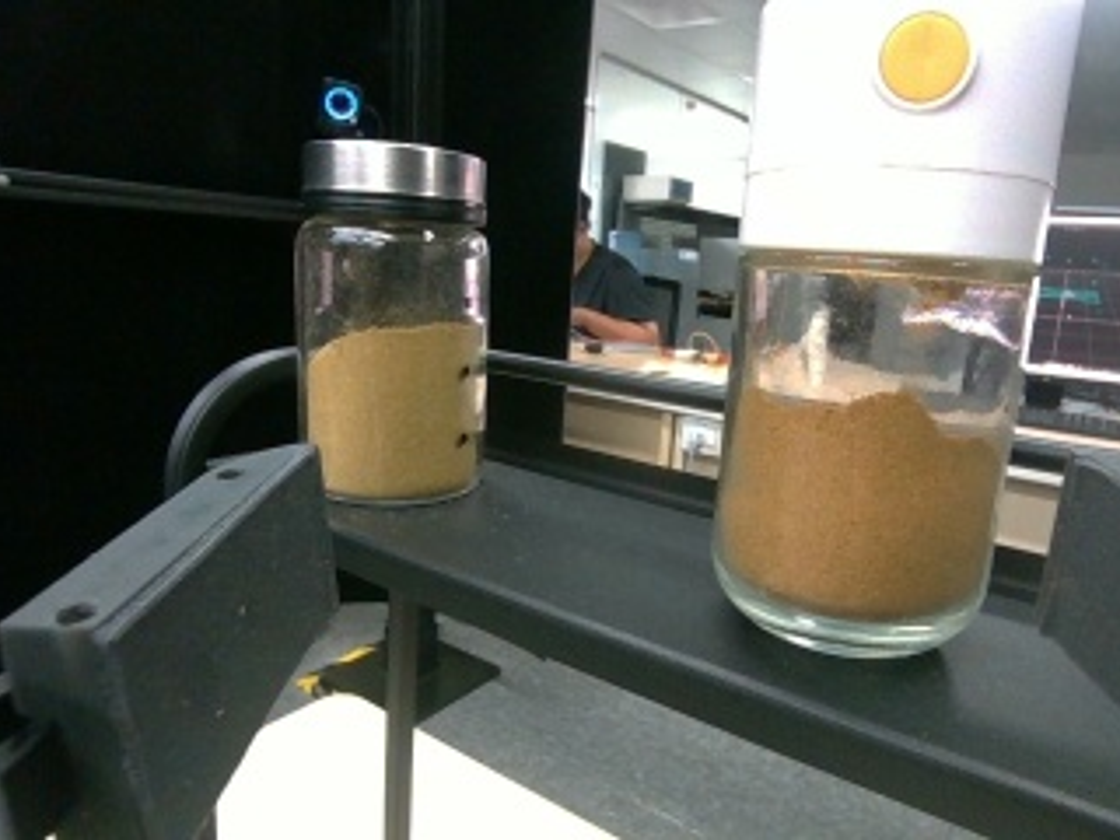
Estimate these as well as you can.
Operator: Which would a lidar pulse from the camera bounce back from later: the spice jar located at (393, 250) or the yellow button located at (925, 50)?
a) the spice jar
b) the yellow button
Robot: a) the spice jar
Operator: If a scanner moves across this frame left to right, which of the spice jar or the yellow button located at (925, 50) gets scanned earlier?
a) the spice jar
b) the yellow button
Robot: a) the spice jar
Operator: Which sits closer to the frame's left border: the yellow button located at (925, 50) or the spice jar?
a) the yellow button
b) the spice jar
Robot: b) the spice jar
